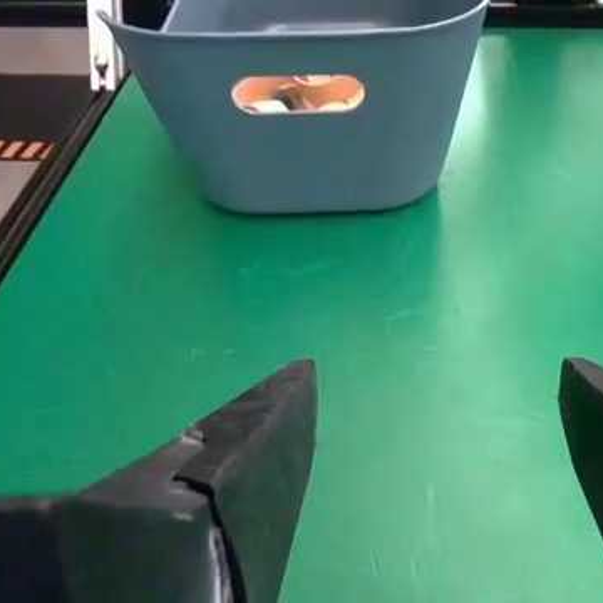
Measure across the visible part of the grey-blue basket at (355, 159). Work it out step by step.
Real size ≈ 15.5 cm
Edges: (153, 106), (459, 106)
Apparent size = 459 − 153 = 306 px
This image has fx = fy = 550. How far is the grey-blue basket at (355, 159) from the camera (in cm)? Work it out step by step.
Depth = focal length × real size ÷ apparent size = 550 × 15.5 ÷ 306 = 27.9 cm
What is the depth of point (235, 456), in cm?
6.6
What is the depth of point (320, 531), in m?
0.217
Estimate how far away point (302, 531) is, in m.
0.217
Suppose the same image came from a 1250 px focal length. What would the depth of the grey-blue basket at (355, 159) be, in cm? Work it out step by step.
Depth = focal length × real size ÷ apparent size = 1250 × 15.5 ÷ 306 = 63.3 cm
